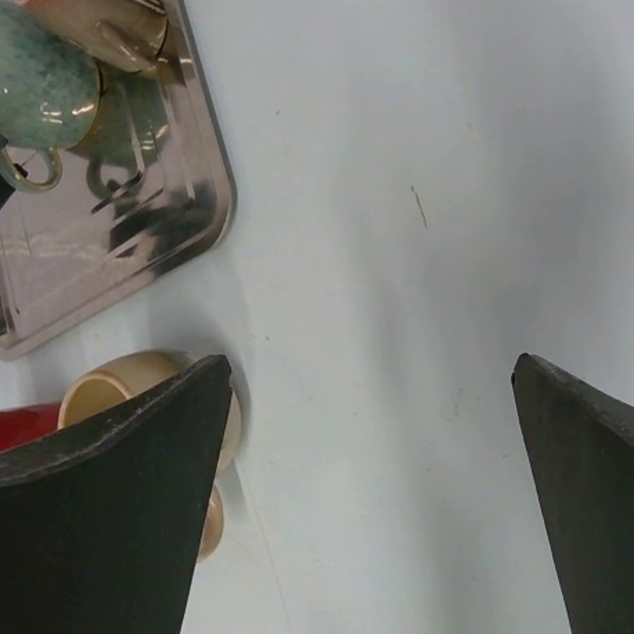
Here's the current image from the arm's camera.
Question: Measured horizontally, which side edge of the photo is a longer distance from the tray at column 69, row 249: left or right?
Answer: right

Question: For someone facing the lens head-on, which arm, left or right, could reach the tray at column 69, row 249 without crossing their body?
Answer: right

